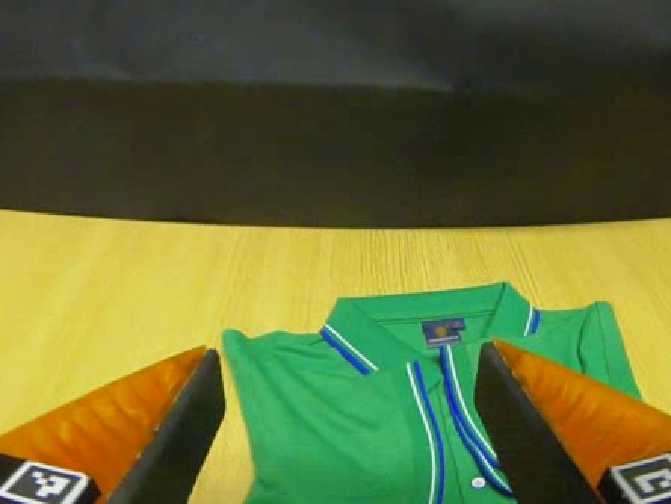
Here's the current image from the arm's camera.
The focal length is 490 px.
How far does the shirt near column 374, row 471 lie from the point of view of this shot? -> The camera is separated from the shirt near column 374, row 471 by 0.293 m.
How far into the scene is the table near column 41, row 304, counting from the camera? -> Measured from the camera, the table near column 41, row 304 is 0.416 m away.
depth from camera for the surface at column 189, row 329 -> The estimated depth of the surface at column 189, row 329 from the camera is 0.406 m.
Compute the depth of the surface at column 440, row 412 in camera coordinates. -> The photo places the surface at column 440, row 412 at a depth of 0.320 m.
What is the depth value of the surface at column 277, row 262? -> From where the picture was taken, the surface at column 277, row 262 is about 0.474 m away.
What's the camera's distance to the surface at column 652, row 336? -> The surface at column 652, row 336 appears at a camera distance of 0.386 m.
